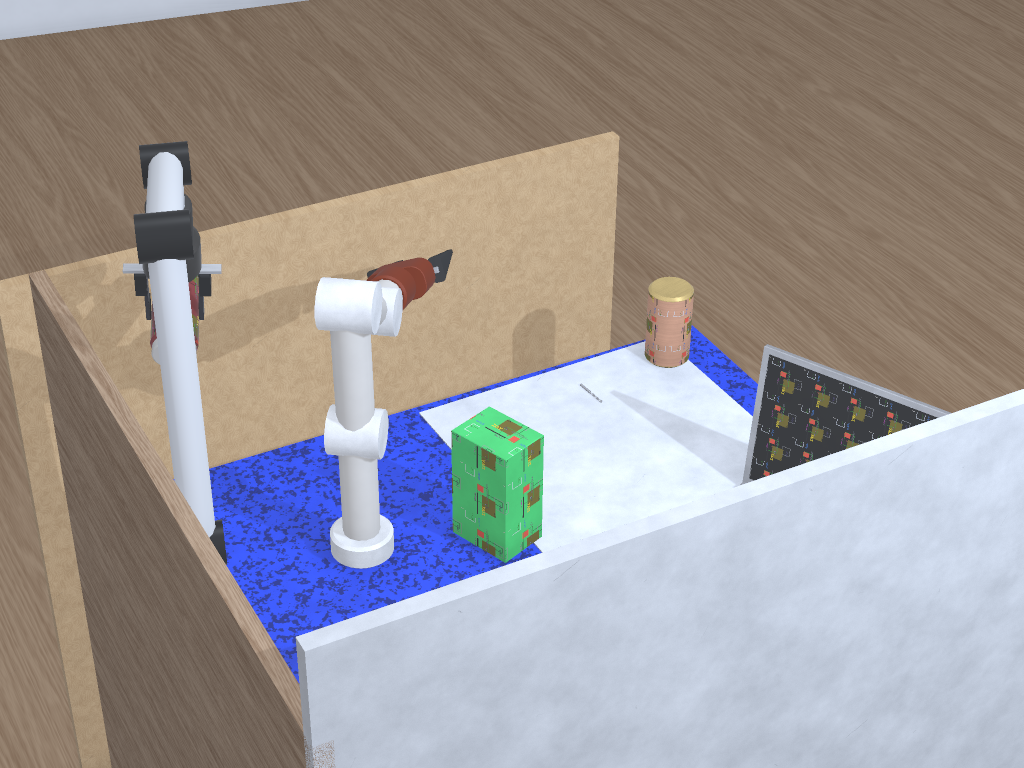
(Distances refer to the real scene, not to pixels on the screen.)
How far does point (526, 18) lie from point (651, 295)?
309.6 cm

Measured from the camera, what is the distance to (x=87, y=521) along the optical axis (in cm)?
232.9

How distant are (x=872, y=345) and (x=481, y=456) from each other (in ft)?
6.680

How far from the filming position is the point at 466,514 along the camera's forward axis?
235.5cm

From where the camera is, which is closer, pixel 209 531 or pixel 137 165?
pixel 209 531

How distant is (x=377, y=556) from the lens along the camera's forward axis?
232.7 cm

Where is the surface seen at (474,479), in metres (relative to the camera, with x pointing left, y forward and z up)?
(0.047, 2.310, -0.120)

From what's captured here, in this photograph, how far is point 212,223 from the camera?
14.932 ft

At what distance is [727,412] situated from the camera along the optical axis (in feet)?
8.584

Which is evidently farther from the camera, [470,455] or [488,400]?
[488,400]

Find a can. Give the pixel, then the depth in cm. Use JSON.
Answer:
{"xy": [669, 322], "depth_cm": 265.7}

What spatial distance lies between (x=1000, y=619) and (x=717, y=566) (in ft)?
1.479

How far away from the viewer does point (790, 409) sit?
7.799 ft

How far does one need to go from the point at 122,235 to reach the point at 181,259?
101.81 inches

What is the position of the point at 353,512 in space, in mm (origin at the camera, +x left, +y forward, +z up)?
(199, 2302, -161)

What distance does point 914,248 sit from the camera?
4.474m

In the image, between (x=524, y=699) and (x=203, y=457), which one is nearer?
(x=524, y=699)

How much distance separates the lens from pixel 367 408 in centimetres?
221.5
